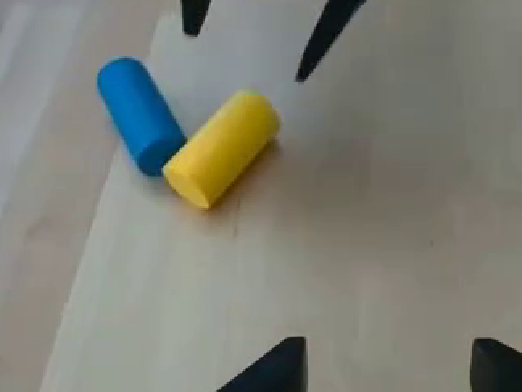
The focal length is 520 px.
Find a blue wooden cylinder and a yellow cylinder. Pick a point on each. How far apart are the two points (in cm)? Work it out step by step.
Blue wooden cylinder: at (139, 110), depth ≈ 26.3 cm
Yellow cylinder: at (203, 170), depth ≈ 25.5 cm
Difference across the image ≈ 4.7 cm
Depth difference = 26.3 - 25.5 = 0.8 cm
Straight-line distance = √(difference across the image² + depth difference²) = √(4.7² + 0.8²) = 4.8 cm
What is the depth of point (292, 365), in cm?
8.9
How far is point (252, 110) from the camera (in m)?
0.265
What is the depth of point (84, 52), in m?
0.312
